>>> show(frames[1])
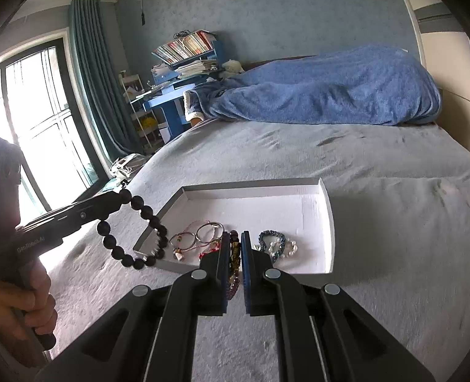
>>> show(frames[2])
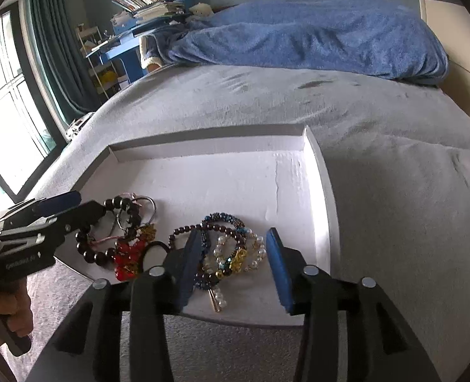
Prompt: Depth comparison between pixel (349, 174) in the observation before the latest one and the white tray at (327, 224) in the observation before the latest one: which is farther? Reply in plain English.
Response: Pixel (349, 174) in the observation before the latest one, I'd say.

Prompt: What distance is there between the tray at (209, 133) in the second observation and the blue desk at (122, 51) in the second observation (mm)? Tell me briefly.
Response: Around 1486 millimetres, point to point.

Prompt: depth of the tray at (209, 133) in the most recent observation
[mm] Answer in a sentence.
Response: The tray at (209, 133) in the most recent observation sits about 223 millimetres away.

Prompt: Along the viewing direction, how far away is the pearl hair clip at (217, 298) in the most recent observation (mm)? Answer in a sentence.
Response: That's 123 millimetres.

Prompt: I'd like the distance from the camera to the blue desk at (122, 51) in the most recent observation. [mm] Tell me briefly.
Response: Looks like 1008 millimetres.

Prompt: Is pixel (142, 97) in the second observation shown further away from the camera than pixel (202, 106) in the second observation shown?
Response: yes

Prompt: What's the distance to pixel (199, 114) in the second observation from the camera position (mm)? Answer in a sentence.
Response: It's roughly 347 millimetres from the lens.

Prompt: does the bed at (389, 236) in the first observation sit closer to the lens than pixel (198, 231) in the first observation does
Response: yes

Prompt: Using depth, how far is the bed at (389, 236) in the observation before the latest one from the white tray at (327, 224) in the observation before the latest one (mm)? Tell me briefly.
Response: Straight line: 109 millimetres.

